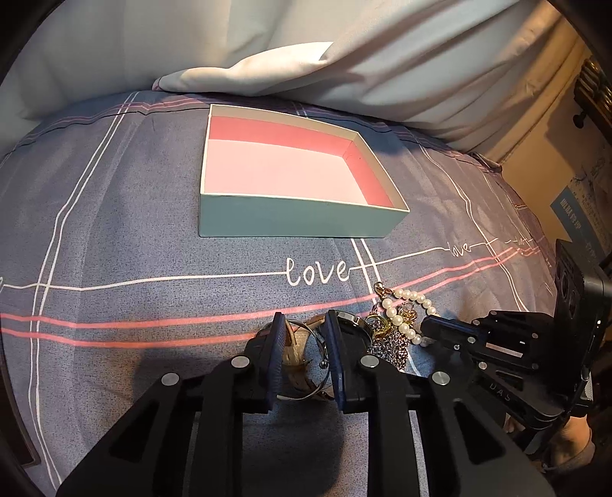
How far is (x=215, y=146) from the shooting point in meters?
0.239

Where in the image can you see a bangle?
(306,367)

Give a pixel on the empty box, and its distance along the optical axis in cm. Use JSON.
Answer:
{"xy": [294, 220], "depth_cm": 19.0}

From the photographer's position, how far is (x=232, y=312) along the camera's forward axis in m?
0.154

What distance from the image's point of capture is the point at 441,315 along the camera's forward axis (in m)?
0.219

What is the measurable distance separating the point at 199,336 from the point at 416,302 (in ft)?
0.665

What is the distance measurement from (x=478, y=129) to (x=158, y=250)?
0.873 meters

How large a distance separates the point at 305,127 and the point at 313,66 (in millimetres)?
85

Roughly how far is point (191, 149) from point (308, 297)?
0.212 metres

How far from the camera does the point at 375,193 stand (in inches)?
10.67

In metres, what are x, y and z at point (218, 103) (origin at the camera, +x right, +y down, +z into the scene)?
(-0.140, -0.246, 0.298)

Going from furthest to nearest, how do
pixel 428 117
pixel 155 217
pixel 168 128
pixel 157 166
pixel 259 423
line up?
1. pixel 428 117
2. pixel 168 128
3. pixel 157 166
4. pixel 155 217
5. pixel 259 423

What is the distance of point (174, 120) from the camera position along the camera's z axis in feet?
0.830

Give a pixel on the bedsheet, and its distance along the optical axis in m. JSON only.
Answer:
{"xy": [114, 229], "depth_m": 0.153}

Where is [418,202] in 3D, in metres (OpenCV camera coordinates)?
(0.169, -0.082, 0.320)

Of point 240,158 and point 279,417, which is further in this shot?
point 240,158

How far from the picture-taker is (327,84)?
31.1 cm

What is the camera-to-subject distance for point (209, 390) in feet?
0.203

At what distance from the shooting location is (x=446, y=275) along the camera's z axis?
0.835 ft

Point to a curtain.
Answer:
(306,50)

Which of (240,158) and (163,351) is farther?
(240,158)
